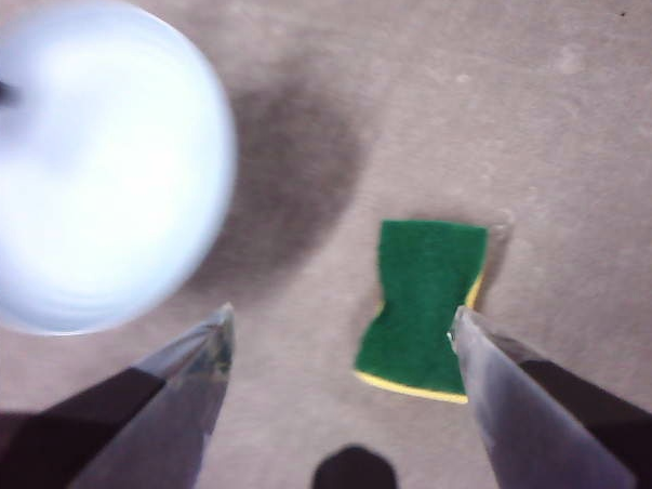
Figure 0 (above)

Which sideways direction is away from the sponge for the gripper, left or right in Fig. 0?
Left

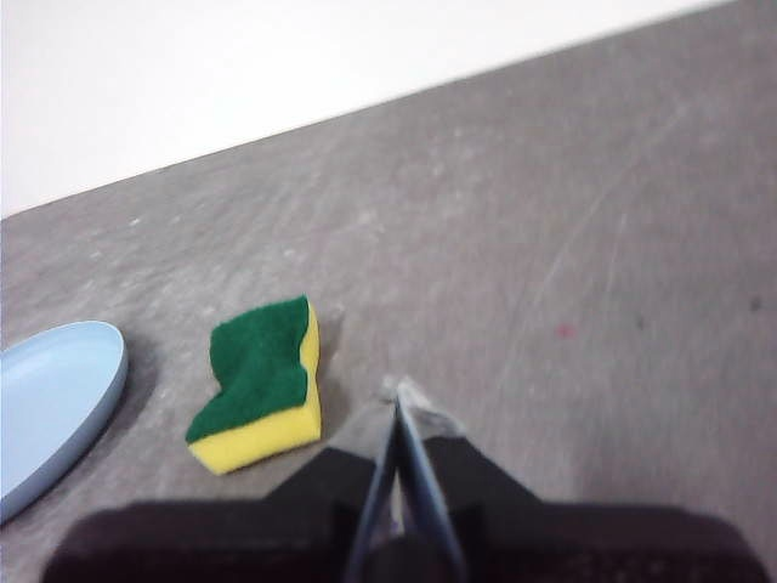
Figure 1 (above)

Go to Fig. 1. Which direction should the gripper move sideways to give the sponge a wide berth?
Right

